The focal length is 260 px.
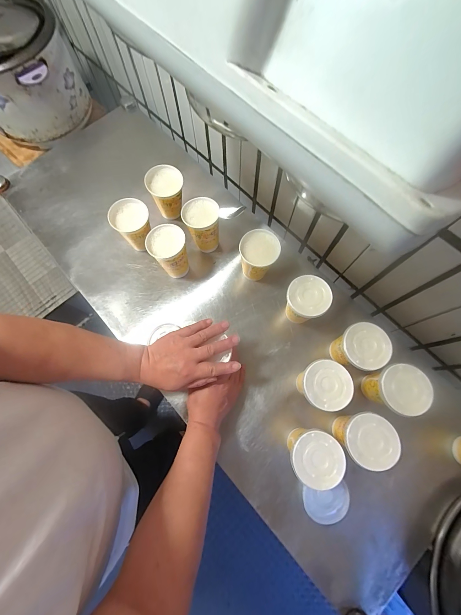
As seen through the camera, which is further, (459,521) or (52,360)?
(459,521)

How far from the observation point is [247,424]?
19.35 inches

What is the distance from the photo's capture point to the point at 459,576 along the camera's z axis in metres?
0.388

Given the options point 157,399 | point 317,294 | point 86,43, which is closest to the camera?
point 317,294

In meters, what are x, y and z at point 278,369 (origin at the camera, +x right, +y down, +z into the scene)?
(0.098, 0.125, 0.522)

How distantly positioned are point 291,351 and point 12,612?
0.466 metres

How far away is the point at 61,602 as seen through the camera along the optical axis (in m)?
0.193

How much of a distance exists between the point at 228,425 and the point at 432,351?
451 millimetres

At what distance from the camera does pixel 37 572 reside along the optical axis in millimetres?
184

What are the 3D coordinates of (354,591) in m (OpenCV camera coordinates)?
(0.201, 0.461, 0.417)

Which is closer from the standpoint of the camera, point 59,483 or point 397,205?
point 397,205

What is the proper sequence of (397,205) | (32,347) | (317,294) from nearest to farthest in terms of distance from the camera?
(397,205), (32,347), (317,294)

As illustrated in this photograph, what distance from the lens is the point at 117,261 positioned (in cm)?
60.4

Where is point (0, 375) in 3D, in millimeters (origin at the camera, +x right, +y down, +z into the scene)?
(-273, 80, 304)

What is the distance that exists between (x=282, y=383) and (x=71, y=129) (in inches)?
35.66

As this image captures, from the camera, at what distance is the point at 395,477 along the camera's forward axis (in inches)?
18.02

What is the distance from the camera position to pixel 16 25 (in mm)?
597

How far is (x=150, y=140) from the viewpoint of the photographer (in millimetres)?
683

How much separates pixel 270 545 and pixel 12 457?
124.6 centimetres

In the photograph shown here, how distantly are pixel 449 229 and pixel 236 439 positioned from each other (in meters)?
0.476

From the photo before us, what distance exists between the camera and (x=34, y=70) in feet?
1.953

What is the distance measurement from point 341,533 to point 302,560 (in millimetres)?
82
